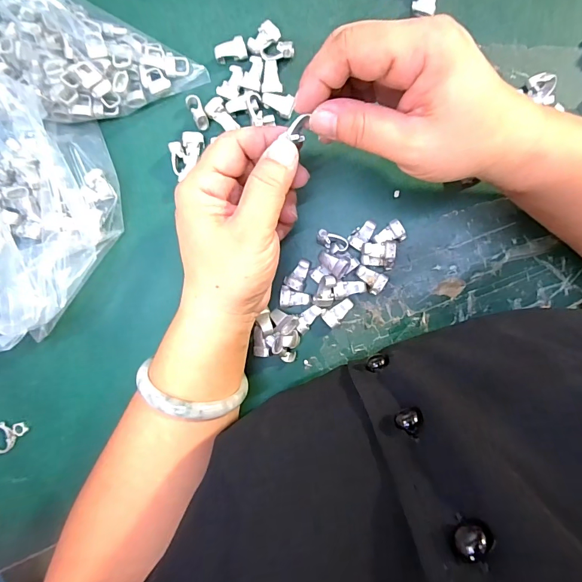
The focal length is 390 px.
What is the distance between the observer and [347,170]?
0.278 metres

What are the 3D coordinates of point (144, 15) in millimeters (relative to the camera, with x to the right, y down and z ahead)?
(-106, -201, 290)

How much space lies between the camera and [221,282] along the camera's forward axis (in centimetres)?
21.1

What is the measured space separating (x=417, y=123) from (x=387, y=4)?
0.481 ft

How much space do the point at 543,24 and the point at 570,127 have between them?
0.123 meters

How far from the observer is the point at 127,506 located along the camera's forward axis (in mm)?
227

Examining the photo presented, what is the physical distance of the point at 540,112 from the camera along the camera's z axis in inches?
7.23

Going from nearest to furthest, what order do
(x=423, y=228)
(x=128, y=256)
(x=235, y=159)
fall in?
1. (x=235, y=159)
2. (x=423, y=228)
3. (x=128, y=256)

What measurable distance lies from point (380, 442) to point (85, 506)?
19.2 centimetres

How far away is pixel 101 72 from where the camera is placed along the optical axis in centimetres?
27.9

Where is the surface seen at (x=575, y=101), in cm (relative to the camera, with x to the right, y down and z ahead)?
(19.2, -12.7, 25.2)

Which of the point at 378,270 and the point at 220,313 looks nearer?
the point at 220,313

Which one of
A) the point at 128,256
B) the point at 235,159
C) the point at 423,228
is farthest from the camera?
the point at 128,256

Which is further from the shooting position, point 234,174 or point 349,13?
point 349,13

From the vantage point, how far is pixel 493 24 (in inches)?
10.14

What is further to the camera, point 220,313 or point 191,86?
point 191,86

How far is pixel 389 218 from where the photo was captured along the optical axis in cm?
27.4

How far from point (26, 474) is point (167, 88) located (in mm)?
313

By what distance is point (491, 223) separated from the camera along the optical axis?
26.4 centimetres

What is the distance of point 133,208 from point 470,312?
10.10 inches

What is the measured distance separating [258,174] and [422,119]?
0.084 meters

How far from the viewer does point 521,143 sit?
0.184 metres

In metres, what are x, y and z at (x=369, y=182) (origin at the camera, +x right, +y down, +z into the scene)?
(0.057, -0.078, 0.275)
